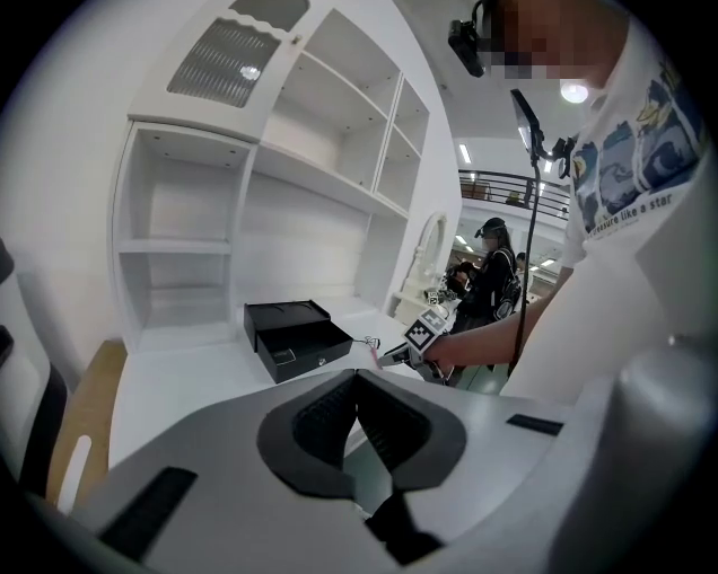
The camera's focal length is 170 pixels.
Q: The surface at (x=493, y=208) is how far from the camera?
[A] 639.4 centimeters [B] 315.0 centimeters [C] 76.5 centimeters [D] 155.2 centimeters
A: [B] 315.0 centimeters
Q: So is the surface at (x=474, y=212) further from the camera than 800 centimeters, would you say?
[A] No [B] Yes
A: [A] No
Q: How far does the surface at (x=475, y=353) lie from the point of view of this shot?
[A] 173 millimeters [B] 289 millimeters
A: [B] 289 millimeters
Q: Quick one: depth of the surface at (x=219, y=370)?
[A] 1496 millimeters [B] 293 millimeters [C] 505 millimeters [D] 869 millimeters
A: [B] 293 millimeters
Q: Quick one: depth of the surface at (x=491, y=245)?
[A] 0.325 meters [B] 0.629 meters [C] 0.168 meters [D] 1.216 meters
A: [D] 1.216 meters
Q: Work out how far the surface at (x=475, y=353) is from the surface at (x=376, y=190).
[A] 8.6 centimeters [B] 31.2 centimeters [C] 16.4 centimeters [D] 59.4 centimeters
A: [D] 59.4 centimeters
